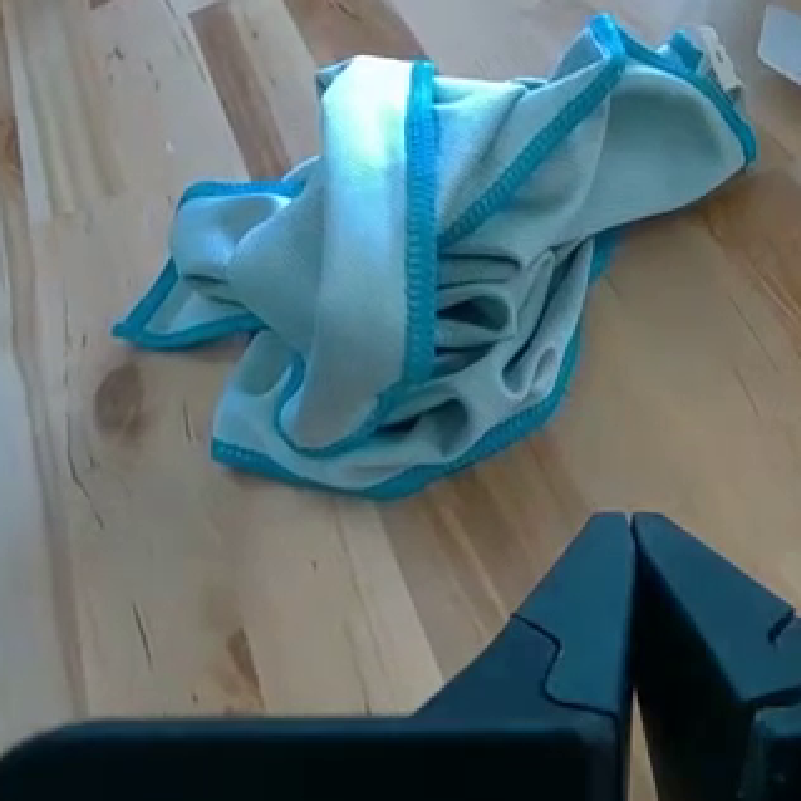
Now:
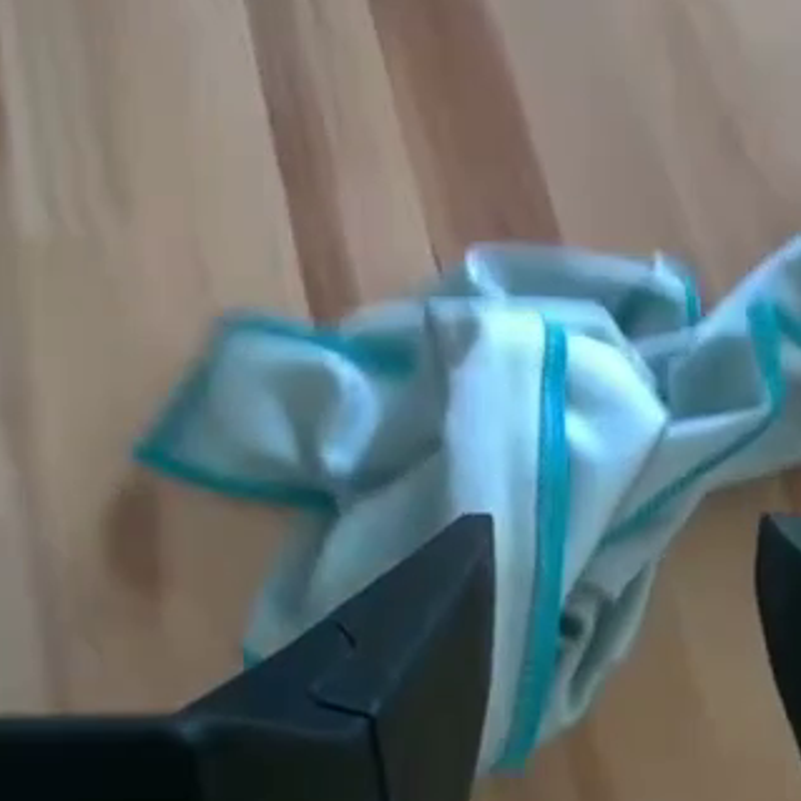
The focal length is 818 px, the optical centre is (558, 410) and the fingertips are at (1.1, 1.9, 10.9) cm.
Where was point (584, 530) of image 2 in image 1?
[448, 171]
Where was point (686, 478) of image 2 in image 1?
[552, 130]
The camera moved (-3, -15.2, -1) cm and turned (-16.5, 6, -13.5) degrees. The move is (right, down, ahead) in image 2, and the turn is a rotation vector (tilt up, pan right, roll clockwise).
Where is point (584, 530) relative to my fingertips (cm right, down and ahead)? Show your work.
Same point in image 1: (448, 171)
Lens distortion: small
Corrected for the turn = (448, 171) rotated by (16.5, -6, 13.5) degrees = (437, -157)
Shift in y = -157 - 530 = -687 px
Pixels from centre = -157 - 410 = -567 px
Depth = (focal length * move down - pixels from centre * move ahead) / shift = (818 * (-15.2) - (-567) * (-1)) / (-687) = (-12433.6 - 567) / (-687) = -13000.6 / (-687) = 18.9 cm
Right of the camera = (x - centre x) * depth / focal length = (584 - 558) * 18.9 / 818 = 0.6 cm
Down from the camera = (y - centre y) * depth / focal length = (530 - 410) * 18.9 / 818 = 2.8 cm
Offset = (right, down, depth) - fingertips = (0.6, 2.8, 18.9) - (1.1, 1.9, 10.9) = (-0.5, 0.9, 8.0) cm
Between the fingers? no
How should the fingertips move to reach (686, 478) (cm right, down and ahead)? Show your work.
Same point in image 1: (552, 130)
Lens distortion: small
Corrected for the turn = (552, 130) rotated by (16.5, -6, 13.5) degrees = (566, -173)
Shift in y = -173 - 478 = -651 px
Pixels from centre = -173 - 410 = -583 px
Depth = (focal length * move down - pixels from centre * move ahead) / shift = (818 * (-15.2) - (-583) * (-1)) / (-651) = (-12433.6 - 583) / (-651) = -13016.6 / (-651) = 20.0 cm
Right of the camera = (x - centre x) * depth / focal length = (686 - 558) * 20.0 / 818 = 3.1 cm
Down from the camera = (y - centre y) * depth / focal length = (478 - 410) * 20.0 / 818 = 1.7 cm
Offset = (right, down, depth) - fingertips = (3.1, 1.7, 20.0) - (1.1, 1.9, 10.9) = (2.0, -0.2, 9.1) cm
Between the fingers? no
